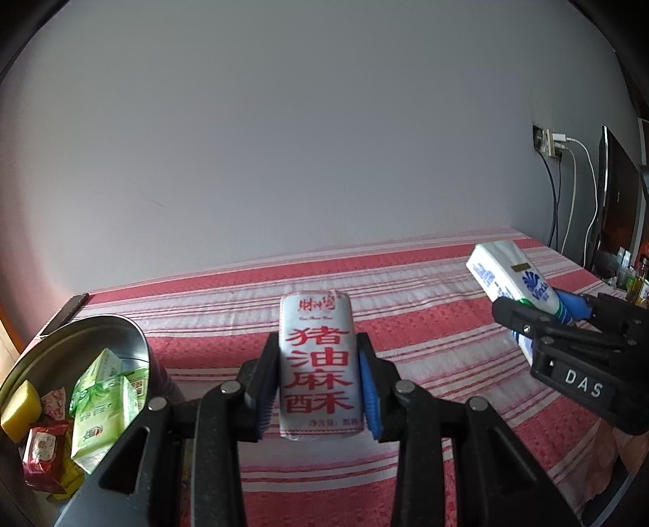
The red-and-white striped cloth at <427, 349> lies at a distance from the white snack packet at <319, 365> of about 16 cm.
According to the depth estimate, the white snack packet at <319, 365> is 9 cm from the camera.
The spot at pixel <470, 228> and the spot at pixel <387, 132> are 29 cm apart.
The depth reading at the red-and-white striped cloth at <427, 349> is 21 cm.
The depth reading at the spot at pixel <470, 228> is 50 cm.
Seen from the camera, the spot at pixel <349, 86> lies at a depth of 35 cm.
